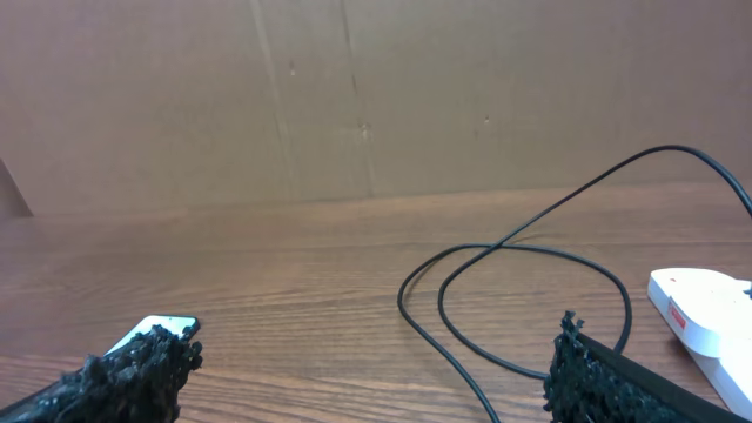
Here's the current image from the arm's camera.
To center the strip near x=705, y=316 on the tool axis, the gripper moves 22 cm right and 10 cm down.
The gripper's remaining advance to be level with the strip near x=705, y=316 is 13 cm.
